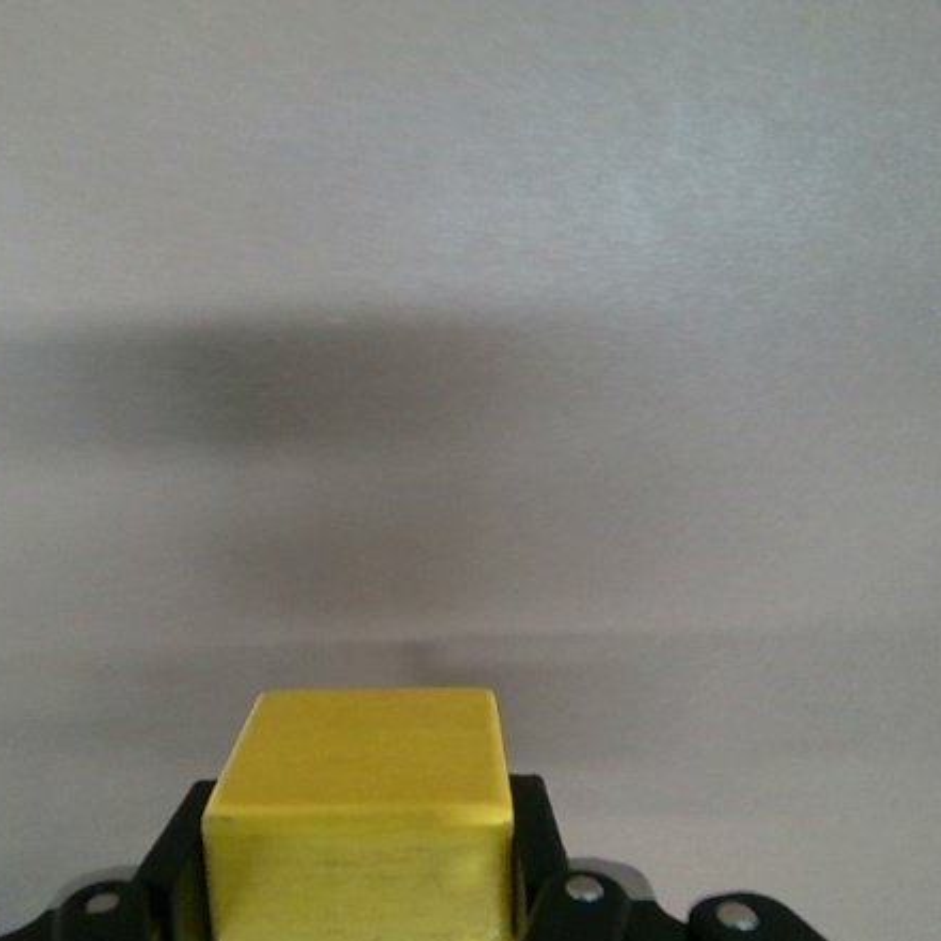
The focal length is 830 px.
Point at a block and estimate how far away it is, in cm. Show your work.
Pixel: (357, 822)
Edge pixels: (208, 855), (511, 855)
Apparent span = 511 - 208 = 303 px
True span: about 4.6 cm
Depth = focal length * true span / apparent span = 830 * 4.6 / 303 = 12.6 cm
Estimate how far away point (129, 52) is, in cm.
17.9
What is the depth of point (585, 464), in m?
0.20
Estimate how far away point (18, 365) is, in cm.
19.8
